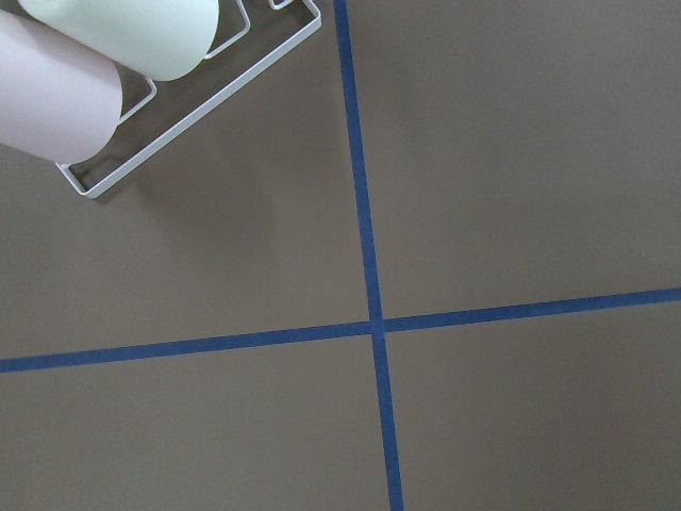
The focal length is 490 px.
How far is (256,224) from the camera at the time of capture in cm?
36.9

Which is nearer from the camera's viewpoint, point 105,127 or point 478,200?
point 105,127

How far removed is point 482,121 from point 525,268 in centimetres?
11.5

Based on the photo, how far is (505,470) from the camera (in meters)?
0.359

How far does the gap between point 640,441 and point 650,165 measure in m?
0.205

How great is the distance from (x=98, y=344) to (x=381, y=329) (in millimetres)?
208

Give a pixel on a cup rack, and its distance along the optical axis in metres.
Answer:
(160, 117), 0.372 metres

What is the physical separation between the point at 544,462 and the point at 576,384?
0.061m

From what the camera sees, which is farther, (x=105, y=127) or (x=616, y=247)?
(x=616, y=247)

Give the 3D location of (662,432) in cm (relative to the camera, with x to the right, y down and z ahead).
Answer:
(23.6, 12.8, 36.1)

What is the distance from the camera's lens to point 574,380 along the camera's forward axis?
36.3 cm

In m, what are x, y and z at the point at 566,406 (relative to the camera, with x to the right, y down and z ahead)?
(0.165, 0.108, 0.362)

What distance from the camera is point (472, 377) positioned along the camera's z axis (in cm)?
36.3

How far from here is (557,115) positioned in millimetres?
376

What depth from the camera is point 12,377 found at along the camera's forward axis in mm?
362

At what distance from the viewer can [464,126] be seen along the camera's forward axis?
37.4cm

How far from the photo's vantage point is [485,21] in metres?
0.381

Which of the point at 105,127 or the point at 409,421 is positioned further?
the point at 409,421
